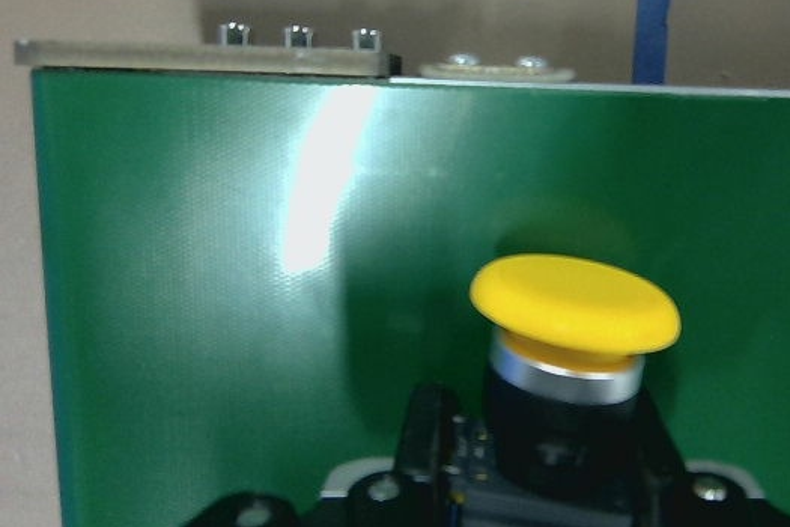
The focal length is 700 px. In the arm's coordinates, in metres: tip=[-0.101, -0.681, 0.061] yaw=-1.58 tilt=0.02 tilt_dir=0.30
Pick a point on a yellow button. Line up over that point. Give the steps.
Yellow button: at (577, 304)
Where the gripper would land: (539, 426)
Error right in the image ≈ 0.007 m
Error up in the image ≈ 0.036 m
Image right, in the arm's axes = (cos(yaw), sin(yaw)) = (cos(-1.58), sin(-1.58)) = (-0.009, -1.000)
Image up, in the arm's axes = (-sin(yaw), cos(yaw)) = (1.000, -0.009)
Move = error right · image right + error up · image up = 0.007 · (-0.009, -1.000) + 0.036 · (1.000, -0.009) = (0.036, -0.007) m
Target = tip + move = (-0.101, -0.681) + (0.036, -0.007) = (-0.065, -0.688) m
Distance to move = √(0.036² + (-0.007)²) = 0.037 m
Lined up already (within 0.02 m)? 0.037 ≥ 0.02, so no
